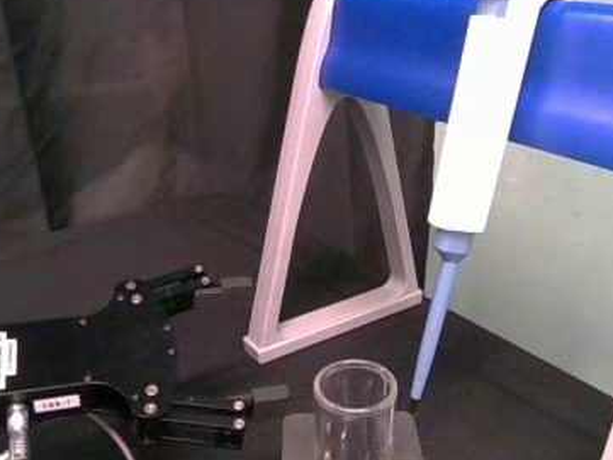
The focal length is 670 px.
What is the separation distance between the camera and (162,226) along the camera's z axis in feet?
2.495

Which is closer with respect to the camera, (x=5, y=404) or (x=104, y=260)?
(x=5, y=404)

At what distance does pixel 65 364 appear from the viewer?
1.048ft

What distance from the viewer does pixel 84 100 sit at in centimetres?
72.7

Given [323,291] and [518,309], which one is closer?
[323,291]

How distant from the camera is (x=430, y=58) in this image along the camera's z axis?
37.5 cm

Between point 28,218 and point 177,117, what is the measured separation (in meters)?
0.206

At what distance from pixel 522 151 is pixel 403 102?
486 millimetres

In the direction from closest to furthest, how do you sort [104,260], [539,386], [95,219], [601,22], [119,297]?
[601,22] → [119,297] → [539,386] → [104,260] → [95,219]

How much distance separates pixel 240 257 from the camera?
69.2 centimetres

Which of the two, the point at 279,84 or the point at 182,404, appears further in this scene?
the point at 279,84

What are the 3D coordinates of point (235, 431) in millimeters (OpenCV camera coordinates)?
(-35, 99, 328)

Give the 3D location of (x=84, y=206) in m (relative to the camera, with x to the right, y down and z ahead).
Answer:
(-0.259, -0.028, 0.774)

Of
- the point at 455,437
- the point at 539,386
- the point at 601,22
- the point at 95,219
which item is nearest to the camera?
the point at 601,22

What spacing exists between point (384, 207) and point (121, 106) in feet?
1.192

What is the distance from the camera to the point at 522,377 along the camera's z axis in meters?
0.494

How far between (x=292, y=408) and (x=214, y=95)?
0.450 metres

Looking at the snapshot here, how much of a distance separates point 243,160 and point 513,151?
0.341m

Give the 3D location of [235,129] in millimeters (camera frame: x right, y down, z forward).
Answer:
(-89, -125, 829)

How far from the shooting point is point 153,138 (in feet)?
2.596

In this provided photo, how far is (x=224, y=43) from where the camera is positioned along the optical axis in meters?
0.778

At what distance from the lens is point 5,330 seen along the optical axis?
0.327 metres

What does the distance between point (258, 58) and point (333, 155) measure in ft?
0.566
